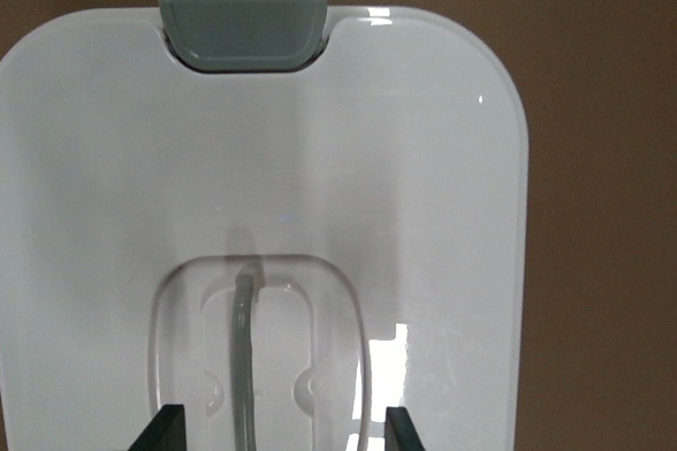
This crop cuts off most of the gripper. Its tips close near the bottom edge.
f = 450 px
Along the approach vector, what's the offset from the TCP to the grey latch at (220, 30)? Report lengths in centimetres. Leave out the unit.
2.0
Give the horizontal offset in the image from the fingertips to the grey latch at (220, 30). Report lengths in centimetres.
left: 2.5
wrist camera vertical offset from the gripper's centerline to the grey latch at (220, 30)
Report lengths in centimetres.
up: 15.4
